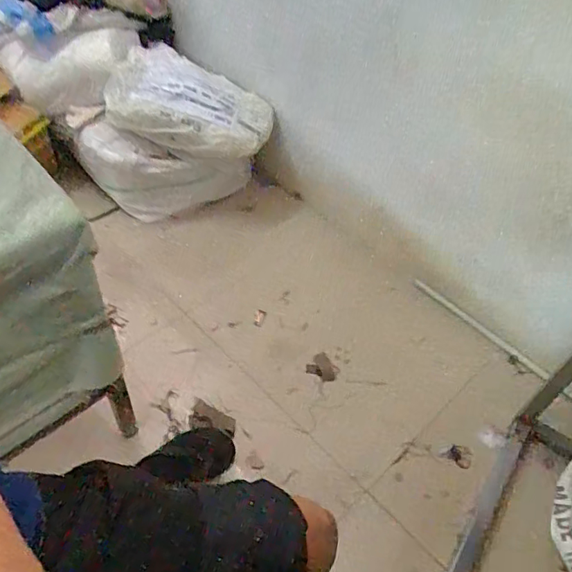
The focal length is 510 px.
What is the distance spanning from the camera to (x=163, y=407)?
113.0cm

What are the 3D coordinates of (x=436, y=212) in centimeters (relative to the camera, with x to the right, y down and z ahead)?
(40.7, -19.7, 137.7)

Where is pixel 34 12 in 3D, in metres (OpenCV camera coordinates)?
(-0.664, -0.723, 1.346)

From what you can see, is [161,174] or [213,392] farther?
[161,174]

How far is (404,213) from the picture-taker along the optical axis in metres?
1.44

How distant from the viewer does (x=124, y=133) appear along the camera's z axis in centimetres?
136.4

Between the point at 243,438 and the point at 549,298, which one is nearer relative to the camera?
the point at 243,438

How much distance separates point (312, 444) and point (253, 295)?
474 mm

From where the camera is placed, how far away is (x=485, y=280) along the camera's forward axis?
136.0cm

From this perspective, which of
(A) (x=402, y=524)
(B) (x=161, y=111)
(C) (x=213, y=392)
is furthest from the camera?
(B) (x=161, y=111)

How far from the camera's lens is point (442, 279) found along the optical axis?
4.689ft

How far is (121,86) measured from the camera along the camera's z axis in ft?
4.43

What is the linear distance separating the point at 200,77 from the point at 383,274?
747mm

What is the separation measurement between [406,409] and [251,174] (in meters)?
0.77

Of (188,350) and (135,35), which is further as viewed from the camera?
(135,35)

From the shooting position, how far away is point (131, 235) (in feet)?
4.63

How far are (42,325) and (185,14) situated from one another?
1254mm

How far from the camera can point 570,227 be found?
1.16 meters

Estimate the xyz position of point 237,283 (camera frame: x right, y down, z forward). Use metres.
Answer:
(-0.137, -0.007, 1.436)

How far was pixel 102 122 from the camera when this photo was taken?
1365mm

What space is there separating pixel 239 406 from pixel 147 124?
770mm

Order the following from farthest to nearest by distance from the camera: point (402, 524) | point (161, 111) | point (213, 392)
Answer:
point (161, 111)
point (213, 392)
point (402, 524)

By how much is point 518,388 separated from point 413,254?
18.02 inches
